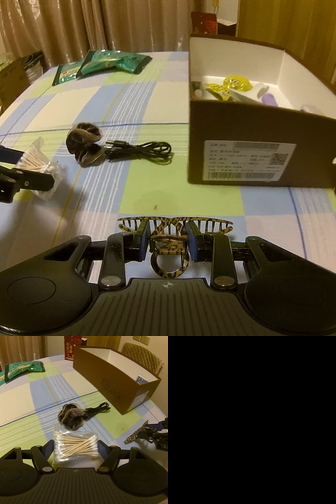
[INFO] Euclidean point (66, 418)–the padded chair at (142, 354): 34.0in
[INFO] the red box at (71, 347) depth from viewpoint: 16.4in
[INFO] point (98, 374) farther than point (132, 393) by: 3.3in
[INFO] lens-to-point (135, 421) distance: 11.0in
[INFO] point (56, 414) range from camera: 10.1in
